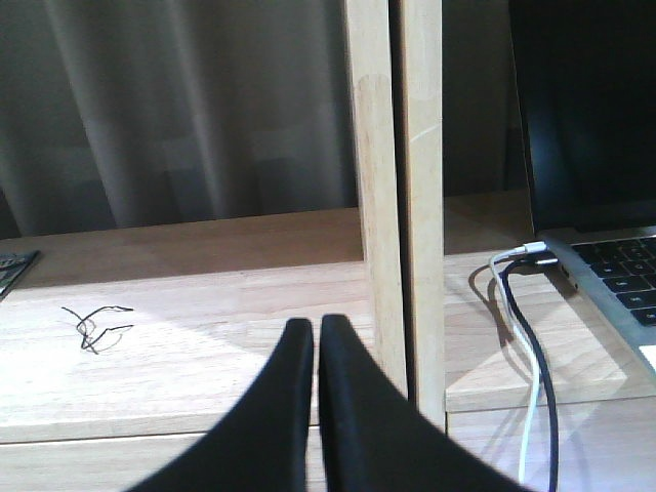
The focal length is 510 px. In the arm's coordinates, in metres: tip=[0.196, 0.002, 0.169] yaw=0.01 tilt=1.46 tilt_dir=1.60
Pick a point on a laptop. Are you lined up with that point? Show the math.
Laptop: pixel (584, 53)
Going straight down, the gripper lands: below the image
Error right in the image ≈ 0.241 m
Error up in the image ≈ 0.374 m
Image right, in the arm's axes = (cos(yaw), sin(yaw)) = (cos(0.01), sin(0.01)) = (1.000, 0.010)
Image up, in the arm's axes = (-sin(yaw), cos(yaw)) = (-0.010, 1.000)
Move = error right · image right + error up · image up = 0.241 · (1.000, 0.010) + 0.374 · (-0.010, 1.000) = (0.237, 0.376) m
Target = tip + move = (0.196, 0.002) + (0.237, 0.376) = (0.433, 0.378) m
Distance to move = √(0.237² + 0.376²) = 0.444 m
Lined up (within 0.02 m)? 0.444 ≥ 0.02, so no
